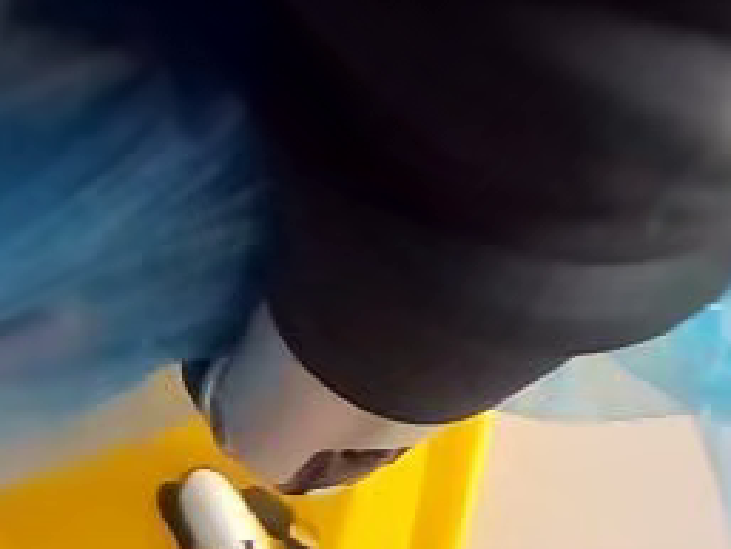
**From where this photo was taken, how far away is point [621, 325] in cm? Return JSON.**
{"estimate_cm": 8.0}

**From where this photo was taken, how far away is point [393, 436] in cm? Return JSON.**
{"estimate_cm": 9.9}

**From where this photo was taken, how far away is point [402, 61] in cm? Return JSON.**
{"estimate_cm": 6.4}

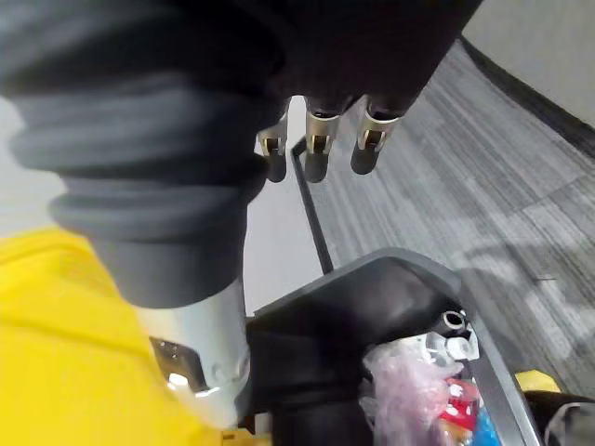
**From where this photo was taken, how far away is point [230, 199] in cm? Return JSON.**
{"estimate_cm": 5.3}

**From where this photo was taken, how far away is point [436, 242] in cm? Return JSON.**
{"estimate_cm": 63.9}

**From where this photo was taken, how far away is point [219, 279] in cm? Return JSON.**
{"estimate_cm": 5.9}

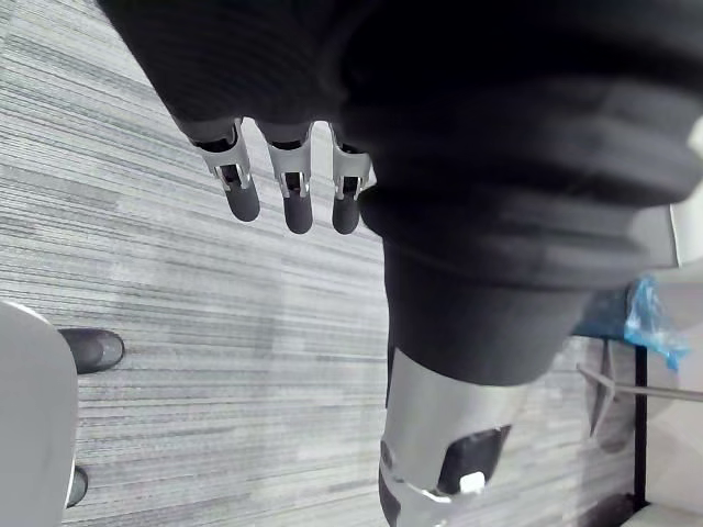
**From where this photo was taken, how far away is point [265, 269] in cm? Return JSON.**
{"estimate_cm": 62.1}

**From where this photo was taken, how far away is point [467, 478] in cm? Return JSON.**
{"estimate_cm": 8.0}

**From where this photo was taken, how far away is point [145, 179] in cm? Return JSON.**
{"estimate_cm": 52.3}

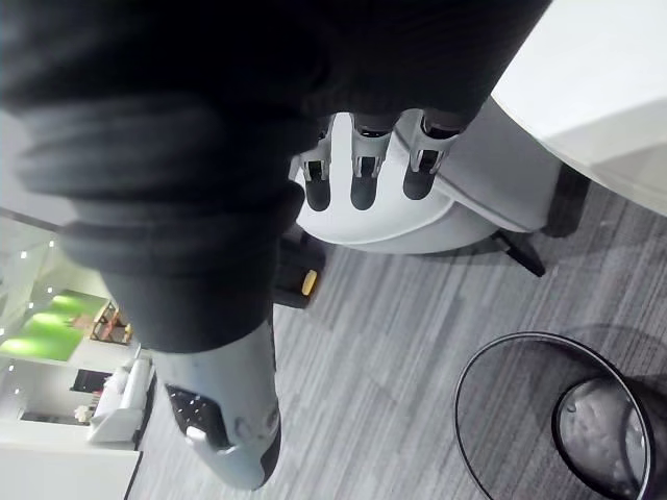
**From where this photo was taken, how far away is point [611, 156] in cm? Return JSON.**
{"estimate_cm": 19.3}

**From where this photo was taken, how far away is point [651, 33] in cm? Return JSON.**
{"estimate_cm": 16.7}

**From where this photo was taken, how far away is point [570, 203] in cm? Return JSON.**
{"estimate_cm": 66.5}

